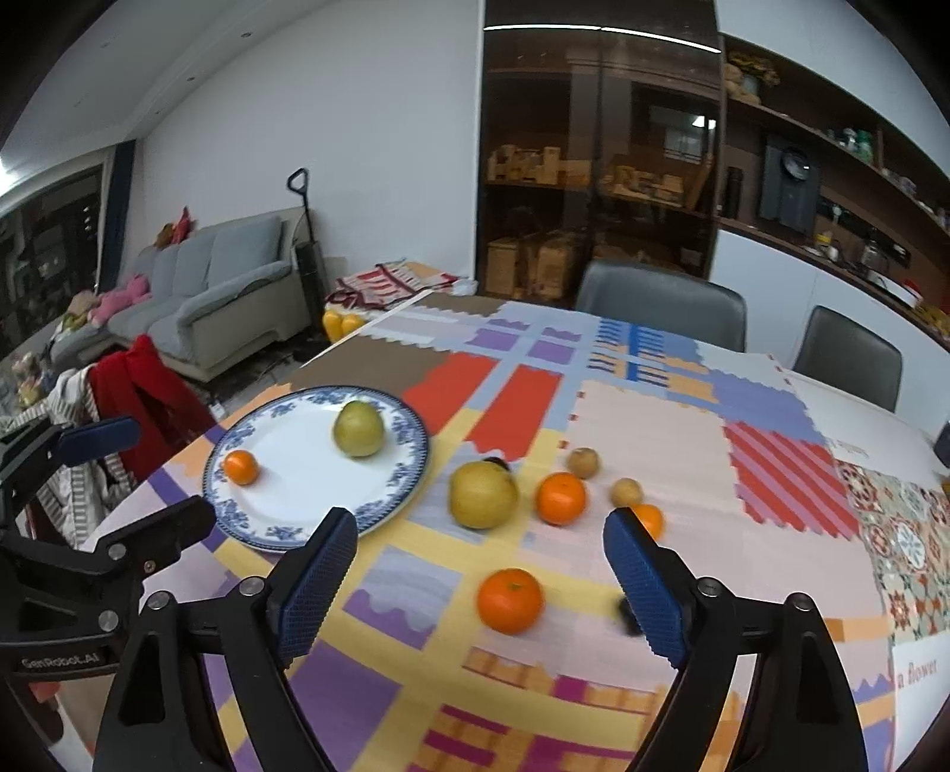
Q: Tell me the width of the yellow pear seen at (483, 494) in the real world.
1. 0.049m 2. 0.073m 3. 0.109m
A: 1
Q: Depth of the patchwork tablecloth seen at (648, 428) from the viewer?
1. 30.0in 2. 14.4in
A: 2
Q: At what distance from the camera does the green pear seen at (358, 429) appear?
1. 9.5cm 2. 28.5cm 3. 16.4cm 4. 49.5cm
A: 2
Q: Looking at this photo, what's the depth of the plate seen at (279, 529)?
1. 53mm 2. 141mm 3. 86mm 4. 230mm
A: 4
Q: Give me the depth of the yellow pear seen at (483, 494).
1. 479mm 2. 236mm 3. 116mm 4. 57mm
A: 2
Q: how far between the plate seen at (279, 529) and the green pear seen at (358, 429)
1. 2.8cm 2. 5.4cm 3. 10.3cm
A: 3
